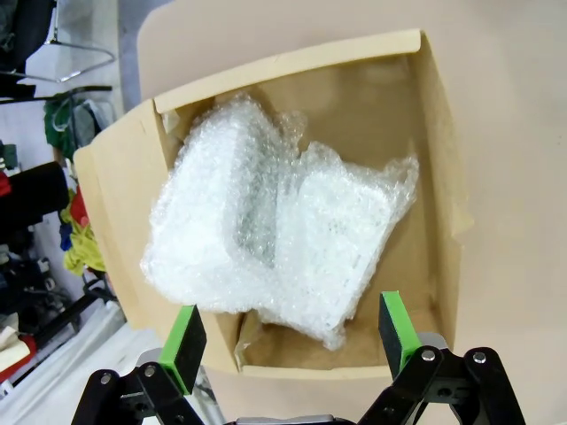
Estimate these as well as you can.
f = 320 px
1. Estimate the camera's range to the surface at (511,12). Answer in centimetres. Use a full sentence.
The estimated depth of the surface at (511,12) from the camera is 18.7 cm.
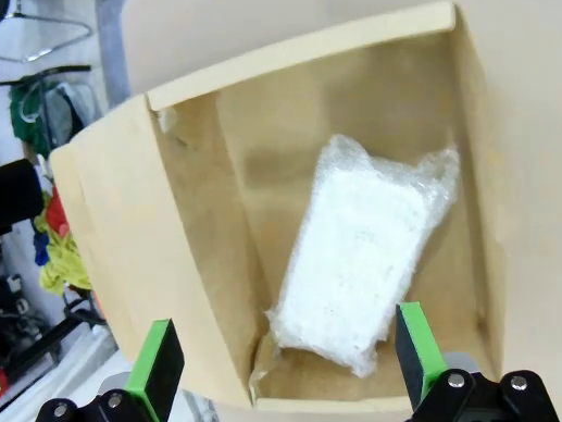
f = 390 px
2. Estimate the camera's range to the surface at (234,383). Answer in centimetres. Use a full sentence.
The estimated depth of the surface at (234,383) from the camera is 27.5 cm.
